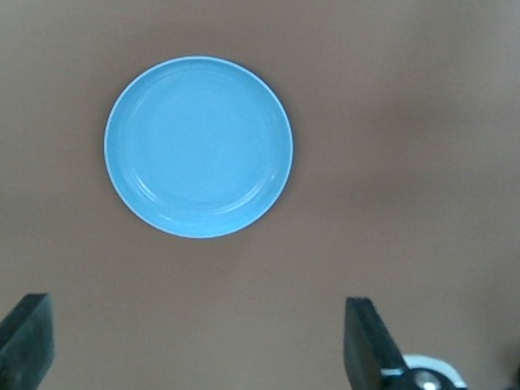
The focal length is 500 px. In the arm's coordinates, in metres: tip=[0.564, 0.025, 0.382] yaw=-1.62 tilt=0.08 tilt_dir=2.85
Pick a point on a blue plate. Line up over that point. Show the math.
Blue plate: at (197, 138)
Spot straight below the gripper: (229, 114)
Offset right in the image ≈ -0.035 m
Offset up in the image ≈ -0.026 m
Image right, in the arm's axes = (cos(yaw), sin(yaw)) = (cos(-1.62), sin(-1.62)) = (-0.049, -0.999)
Image up, in the arm's axes = (-sin(yaw), cos(yaw)) = (0.999, -0.049)
Move = offset right × image right + offset up × image up = -0.035 × (-0.049, -0.999) + (-0.026) × (0.999, -0.049) = (-0.024, 0.036) m
Goal = tip + move = (0.564, 0.025) + (-0.024, 0.036) = (0.540, 0.061) m
Distance to move = √((-0.024)² + 0.036²) = 0.043 m
Already lined up (within 0.02 m)? 0.043 ≥ 0.02, so no
